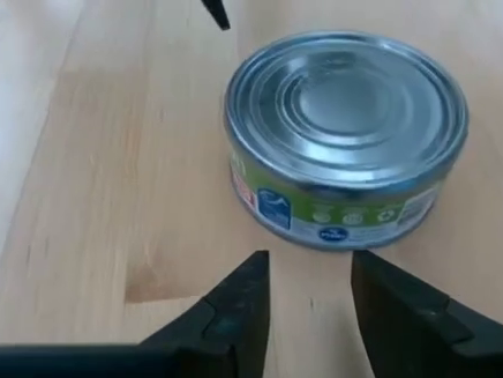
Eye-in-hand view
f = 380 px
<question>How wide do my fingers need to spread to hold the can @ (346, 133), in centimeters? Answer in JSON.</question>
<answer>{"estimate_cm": 7.2}</answer>
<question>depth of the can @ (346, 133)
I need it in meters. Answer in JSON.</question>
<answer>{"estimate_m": 0.117}</answer>
